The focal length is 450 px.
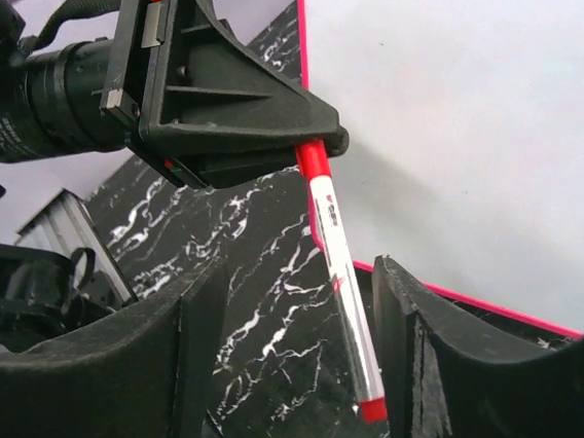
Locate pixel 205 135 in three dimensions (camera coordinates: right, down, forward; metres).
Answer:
(-0.038, -0.037, 0.198)

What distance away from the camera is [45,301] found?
396 millimetres

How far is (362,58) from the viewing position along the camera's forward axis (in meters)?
0.298

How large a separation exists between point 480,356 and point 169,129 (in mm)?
166

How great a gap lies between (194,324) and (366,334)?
7.4 cm

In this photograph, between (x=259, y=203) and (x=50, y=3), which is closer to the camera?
(x=259, y=203)

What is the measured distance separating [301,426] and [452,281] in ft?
0.541

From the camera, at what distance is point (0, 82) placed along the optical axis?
24.1cm

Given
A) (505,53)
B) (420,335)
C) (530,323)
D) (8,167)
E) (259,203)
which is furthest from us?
(8,167)

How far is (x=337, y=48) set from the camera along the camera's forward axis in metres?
0.308

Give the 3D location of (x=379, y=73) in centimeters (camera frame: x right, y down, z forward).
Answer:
(5.9, -9.7, 29.4)

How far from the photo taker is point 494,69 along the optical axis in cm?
24.6

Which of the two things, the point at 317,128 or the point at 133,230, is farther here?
the point at 133,230

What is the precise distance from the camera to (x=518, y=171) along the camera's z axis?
0.258m

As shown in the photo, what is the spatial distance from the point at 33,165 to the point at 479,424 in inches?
28.93

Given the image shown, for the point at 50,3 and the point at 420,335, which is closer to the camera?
the point at 420,335

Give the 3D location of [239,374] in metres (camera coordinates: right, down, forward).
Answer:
(-0.047, 0.139, 0.403)

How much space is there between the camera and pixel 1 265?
39.5 centimetres

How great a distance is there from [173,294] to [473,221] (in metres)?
0.232

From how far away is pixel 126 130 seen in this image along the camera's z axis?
0.205 meters

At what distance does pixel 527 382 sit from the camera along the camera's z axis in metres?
0.045

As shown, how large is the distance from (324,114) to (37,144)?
0.535 feet

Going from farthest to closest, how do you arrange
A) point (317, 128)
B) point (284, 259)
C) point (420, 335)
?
point (284, 259)
point (317, 128)
point (420, 335)
